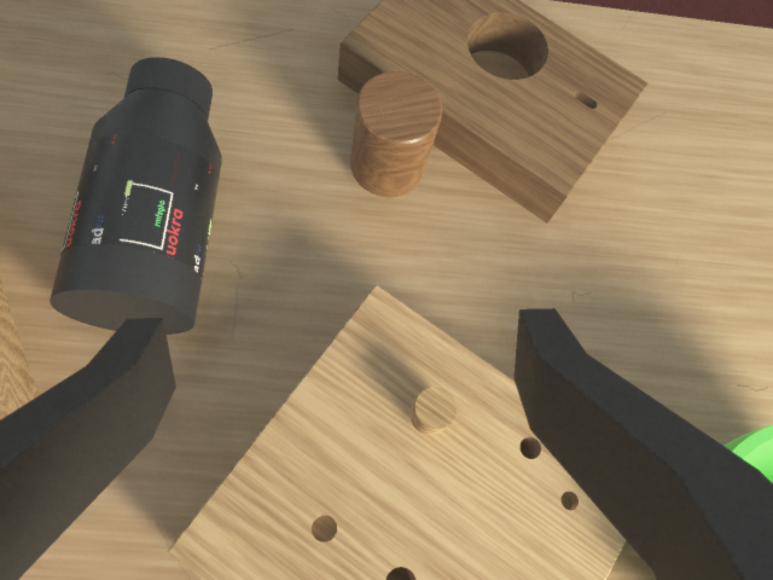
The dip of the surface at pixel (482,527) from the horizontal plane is 0°.
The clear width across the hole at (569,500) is 0.6 centimeters.
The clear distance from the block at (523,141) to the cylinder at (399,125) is 0.5 centimeters.
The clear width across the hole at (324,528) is 0.8 centimeters.
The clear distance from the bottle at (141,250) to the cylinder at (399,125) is 4.9 centimeters.
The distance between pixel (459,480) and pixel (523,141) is 12.9 centimeters.
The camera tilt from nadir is 21°.
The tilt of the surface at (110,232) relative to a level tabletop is 6°.
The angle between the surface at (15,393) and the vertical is 0°.
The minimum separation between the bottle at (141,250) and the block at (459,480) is 4.0 centimeters.
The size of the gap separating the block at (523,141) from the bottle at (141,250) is 5.4 centimeters.
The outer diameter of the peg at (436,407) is 1.3 centimeters.
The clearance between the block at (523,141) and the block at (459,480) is 7.3 centimeters.
